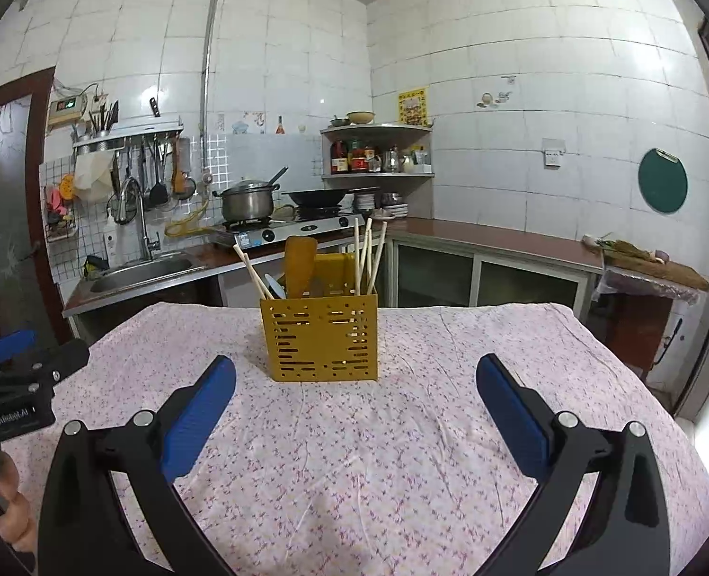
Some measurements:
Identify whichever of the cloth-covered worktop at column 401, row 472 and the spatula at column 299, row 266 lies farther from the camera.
the spatula
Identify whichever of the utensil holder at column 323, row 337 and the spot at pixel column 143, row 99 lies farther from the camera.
the spot at pixel column 143, row 99
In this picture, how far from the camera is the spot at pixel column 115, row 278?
90.0 centimetres
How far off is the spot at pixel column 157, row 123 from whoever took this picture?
101.4 centimetres
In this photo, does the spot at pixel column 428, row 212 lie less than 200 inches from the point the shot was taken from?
yes
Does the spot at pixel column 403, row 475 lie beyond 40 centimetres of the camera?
no
